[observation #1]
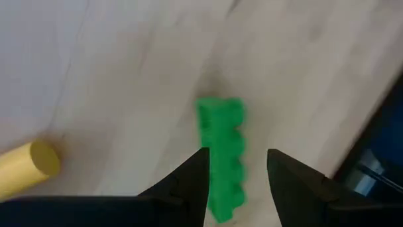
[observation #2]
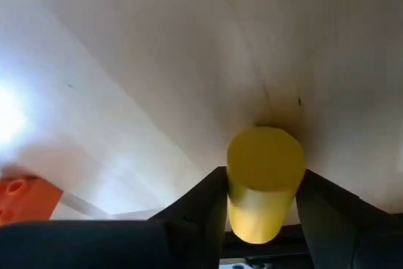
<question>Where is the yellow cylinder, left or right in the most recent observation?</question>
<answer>right</answer>
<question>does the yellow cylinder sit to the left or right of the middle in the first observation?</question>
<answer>left</answer>
